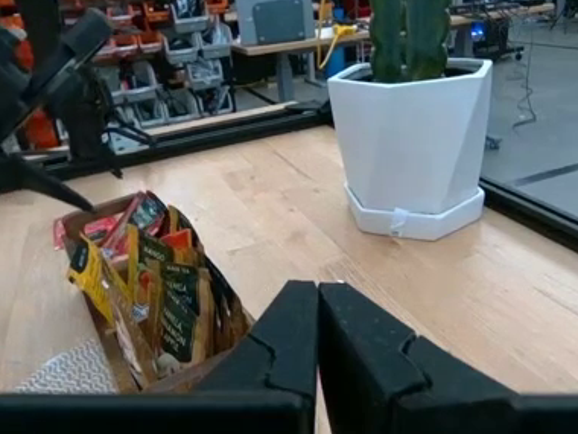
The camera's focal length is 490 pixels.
Prompt: The spot at <145, 43> and the spot at <444, 93>: which of them is farther from the lens?
Response: the spot at <145, 43>

Prompt: The spot at <548, 315> and the spot at <163, 413>: which of them is farther from the lens?
Response: the spot at <548, 315>

Prompt: The spot at <181, 15> and the spot at <377, 207>: which of them is farther from the lens?
Response: the spot at <181, 15>

Prompt: Camera-to-spot at <391, 197> range?
Response: 446 mm

Prompt: Not the pixel distance, the real one: how far is the spot at <444, 93> from the spot at <377, 207>?
Response: 118 mm

